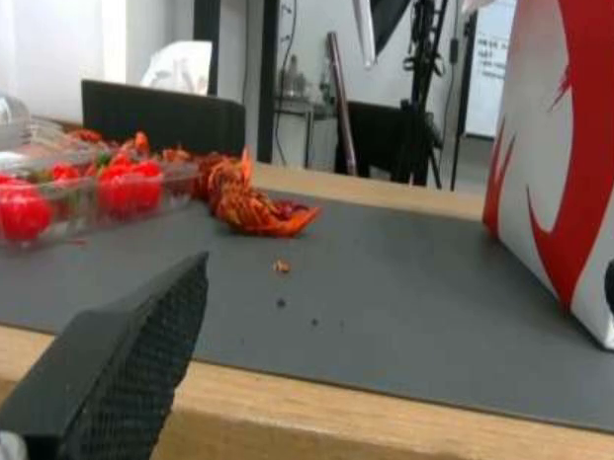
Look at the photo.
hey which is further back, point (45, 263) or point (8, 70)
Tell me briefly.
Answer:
My answer is point (8, 70).
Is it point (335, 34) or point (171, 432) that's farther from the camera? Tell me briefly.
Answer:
Point (335, 34) is the farther one.
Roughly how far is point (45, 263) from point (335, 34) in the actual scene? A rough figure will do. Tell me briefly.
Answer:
roughly 2660 mm
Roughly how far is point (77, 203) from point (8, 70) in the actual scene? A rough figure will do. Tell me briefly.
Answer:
Roughly 707 mm.
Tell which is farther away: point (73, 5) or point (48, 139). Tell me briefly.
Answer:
Looks like point (73, 5).
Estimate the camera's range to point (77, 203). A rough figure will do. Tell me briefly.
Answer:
Approximately 371 mm.
